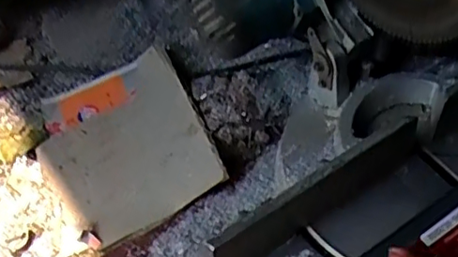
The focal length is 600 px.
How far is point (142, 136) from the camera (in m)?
0.70
